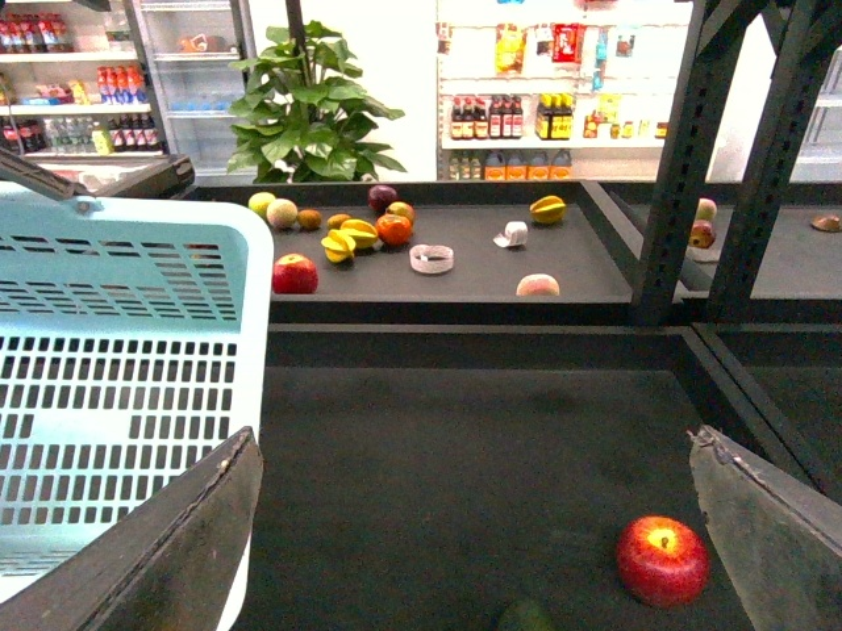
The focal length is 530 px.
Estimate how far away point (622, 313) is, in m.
0.880
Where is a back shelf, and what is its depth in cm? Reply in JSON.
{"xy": [474, 281], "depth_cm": 110.5}
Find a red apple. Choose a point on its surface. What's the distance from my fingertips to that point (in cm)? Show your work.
Where the fingertips would meet: at (462, 439), depth ≈ 10.0 cm
Red apple: at (661, 559), depth ≈ 48.3 cm
Ahead = object depth - fingertip depth = 48.3 - 10.0 = 38.3 cm
Right of the fingertips ≈ 21.5 cm
Down from the fingertips ≈ 19.9 cm
Distance = √(ahead² + right² + down²) = √(38.3² + 21.5² + 19.9²) = 48.2 cm
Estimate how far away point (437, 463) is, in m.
0.669
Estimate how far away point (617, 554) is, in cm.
51.7
